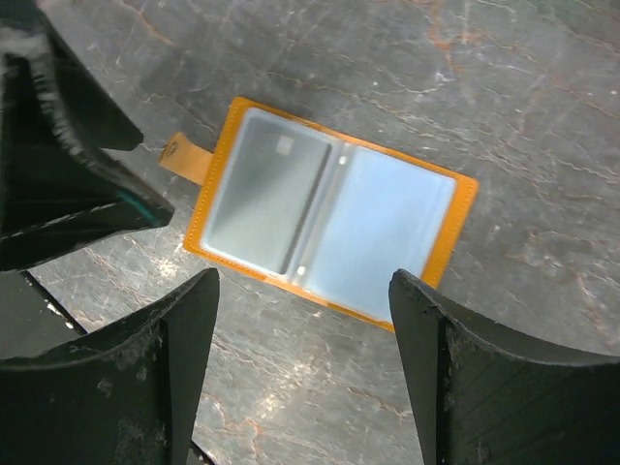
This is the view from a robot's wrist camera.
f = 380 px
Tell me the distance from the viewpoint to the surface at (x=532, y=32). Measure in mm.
223 mm
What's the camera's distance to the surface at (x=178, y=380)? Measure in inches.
4.0 in
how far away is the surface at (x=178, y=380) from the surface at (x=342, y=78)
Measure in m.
0.198 m
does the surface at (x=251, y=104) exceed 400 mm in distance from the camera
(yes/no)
no
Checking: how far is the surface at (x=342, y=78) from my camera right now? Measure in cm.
23.5 cm
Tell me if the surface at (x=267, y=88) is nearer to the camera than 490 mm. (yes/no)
yes
